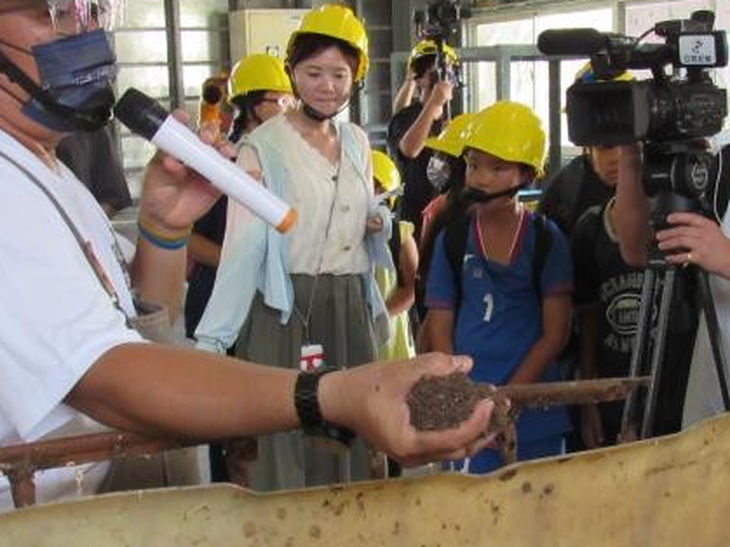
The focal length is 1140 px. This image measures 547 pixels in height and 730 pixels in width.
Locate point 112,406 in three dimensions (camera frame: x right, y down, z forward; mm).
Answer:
(-277, 147, 1257)

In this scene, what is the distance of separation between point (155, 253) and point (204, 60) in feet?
31.5

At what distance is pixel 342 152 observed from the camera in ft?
10.7

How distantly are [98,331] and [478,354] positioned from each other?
1.94 metres

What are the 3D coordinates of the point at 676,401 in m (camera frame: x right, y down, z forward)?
(0.63, 0.26, 2.28)

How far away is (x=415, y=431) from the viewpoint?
1179mm

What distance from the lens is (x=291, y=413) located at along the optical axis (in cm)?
122

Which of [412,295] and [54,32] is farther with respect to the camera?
[412,295]

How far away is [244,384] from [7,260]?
11.3 inches

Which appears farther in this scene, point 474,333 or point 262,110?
point 262,110

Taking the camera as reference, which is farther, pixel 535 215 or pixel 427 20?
pixel 427 20

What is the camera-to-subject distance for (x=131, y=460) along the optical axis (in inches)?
63.9

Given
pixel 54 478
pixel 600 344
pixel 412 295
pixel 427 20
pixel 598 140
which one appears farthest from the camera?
pixel 427 20

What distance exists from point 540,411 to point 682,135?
968 millimetres

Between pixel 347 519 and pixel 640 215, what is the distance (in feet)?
4.28

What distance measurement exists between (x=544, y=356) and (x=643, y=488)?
144cm

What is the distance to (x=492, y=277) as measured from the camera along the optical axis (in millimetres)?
3105

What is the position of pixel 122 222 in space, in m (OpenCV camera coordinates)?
(-2.10, -0.44, 10.00)

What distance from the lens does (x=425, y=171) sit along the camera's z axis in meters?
5.02

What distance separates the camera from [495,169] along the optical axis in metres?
3.13

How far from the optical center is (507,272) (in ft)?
10.1

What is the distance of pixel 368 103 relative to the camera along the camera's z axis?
11866 mm

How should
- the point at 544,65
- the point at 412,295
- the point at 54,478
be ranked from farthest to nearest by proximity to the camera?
the point at 544,65 > the point at 412,295 > the point at 54,478
